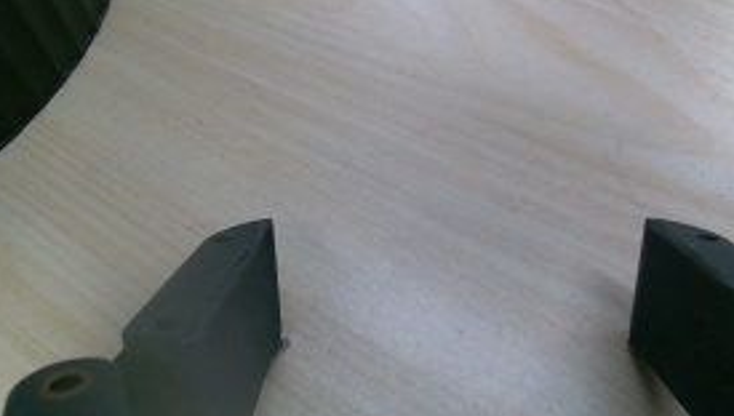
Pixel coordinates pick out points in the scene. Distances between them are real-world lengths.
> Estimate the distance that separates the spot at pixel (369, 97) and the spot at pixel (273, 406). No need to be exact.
8 centimetres.
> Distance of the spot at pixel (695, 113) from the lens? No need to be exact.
14 centimetres.
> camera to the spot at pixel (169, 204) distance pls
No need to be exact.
14 centimetres.
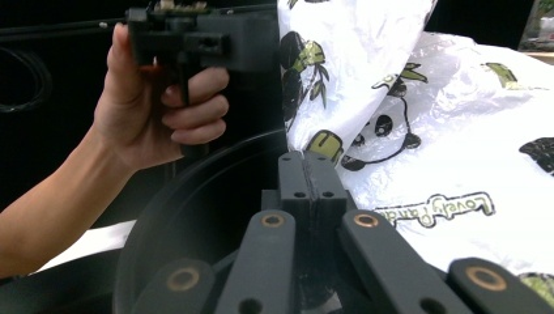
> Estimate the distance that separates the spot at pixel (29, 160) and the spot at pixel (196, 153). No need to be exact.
125 centimetres.
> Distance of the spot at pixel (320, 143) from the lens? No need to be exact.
11 centimetres.
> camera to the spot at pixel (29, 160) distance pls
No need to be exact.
113 centimetres.
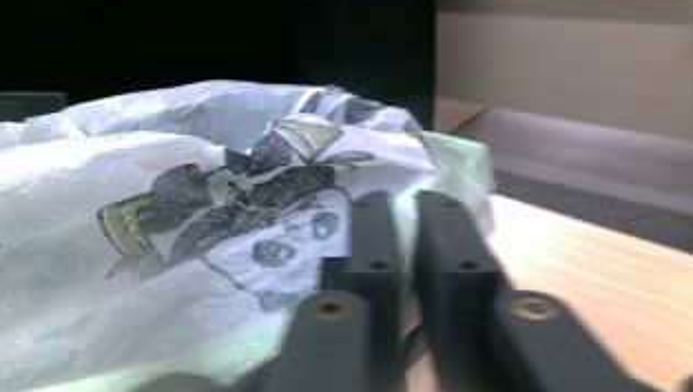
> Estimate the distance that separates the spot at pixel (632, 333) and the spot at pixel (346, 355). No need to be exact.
43 centimetres.
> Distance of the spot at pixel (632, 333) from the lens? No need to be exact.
40 centimetres.
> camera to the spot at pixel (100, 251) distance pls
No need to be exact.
16 centimetres.
